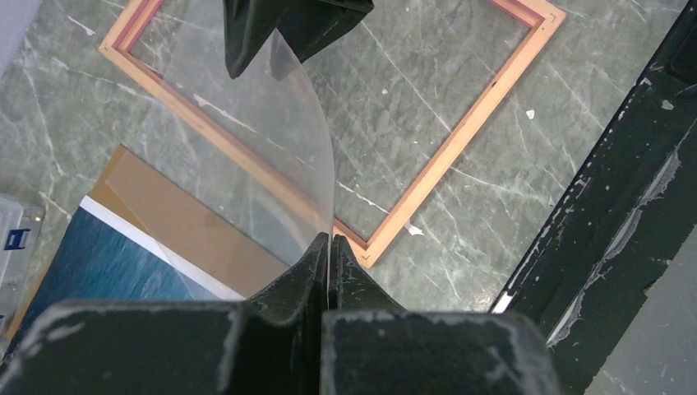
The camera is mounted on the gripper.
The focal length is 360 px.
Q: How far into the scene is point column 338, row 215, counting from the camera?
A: 41.0 centimeters.
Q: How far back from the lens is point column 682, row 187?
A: 35.1 centimeters.
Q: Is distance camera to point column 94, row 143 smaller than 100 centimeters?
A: Yes.
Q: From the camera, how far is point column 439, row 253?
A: 39.2 centimeters.
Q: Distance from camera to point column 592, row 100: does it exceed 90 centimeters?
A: No.
